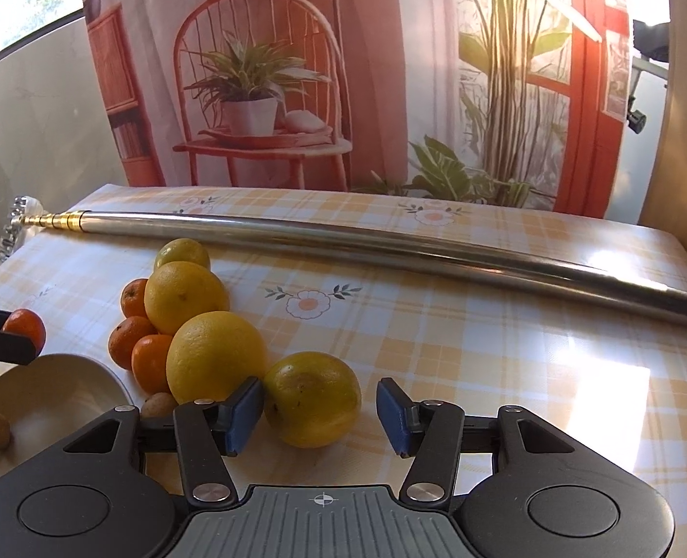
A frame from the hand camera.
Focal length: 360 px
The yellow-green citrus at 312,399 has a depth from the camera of 12.6 centimeters.
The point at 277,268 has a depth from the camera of 29.2 centimeters.
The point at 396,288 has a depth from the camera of 26.1 centimeters.
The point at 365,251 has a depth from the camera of 27.2 centimeters.
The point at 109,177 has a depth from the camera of 109.8 centimeters.
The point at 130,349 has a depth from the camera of 19.7 centimeters.
